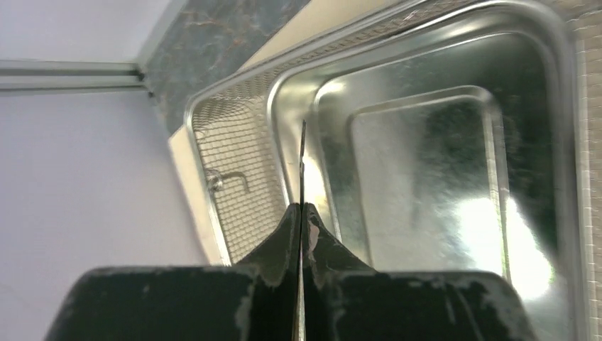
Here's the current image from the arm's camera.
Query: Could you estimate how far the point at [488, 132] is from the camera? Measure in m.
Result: 0.164
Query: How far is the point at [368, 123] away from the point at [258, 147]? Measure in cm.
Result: 11.1
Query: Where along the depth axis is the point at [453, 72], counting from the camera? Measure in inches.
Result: 6.6
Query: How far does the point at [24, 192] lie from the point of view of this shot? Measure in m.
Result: 0.338
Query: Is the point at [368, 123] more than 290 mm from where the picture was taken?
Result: no
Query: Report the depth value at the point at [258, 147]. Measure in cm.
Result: 27.8
